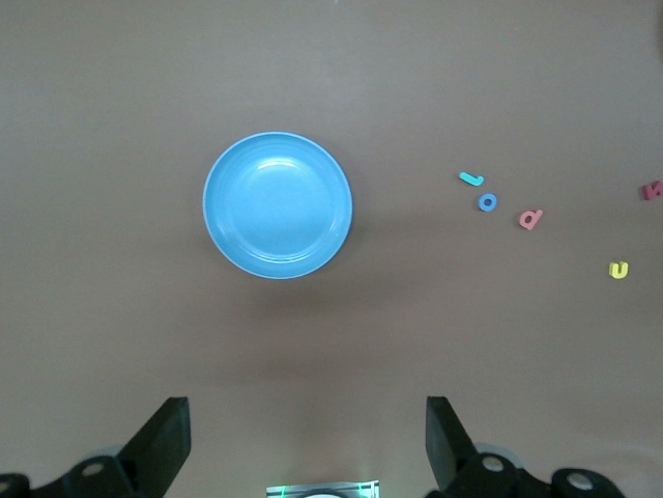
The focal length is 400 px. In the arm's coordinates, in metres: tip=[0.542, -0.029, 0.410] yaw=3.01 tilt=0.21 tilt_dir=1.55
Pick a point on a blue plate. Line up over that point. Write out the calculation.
Blue plate: at (277, 199)
Spot straight below the gripper: (320, 212)
Offset right in the picture ≈ -0.059 m
Offset up in the picture ≈ 0.018 m
Picture right, in the arm's axes = (cos(yaw), sin(yaw)) = (cos(3.01), sin(3.01)) = (-0.991, 0.131)
Picture up, in the arm's axes = (-sin(yaw), cos(yaw)) = (-0.131, -0.991)
Move = offset right × picture right + offset up × picture up = -0.059 × (-0.991, 0.131) + 0.018 × (-0.131, -0.991) = (0.056, -0.026) m
New position = tip + move = (0.542, -0.029) + (0.056, -0.026) = (0.598, -0.055) m
Distance to move = √(0.056² + (-0.026)²) = 0.062 m
Lined up before moving (within 0.02 m)? 0.062 ≥ 0.02, so no
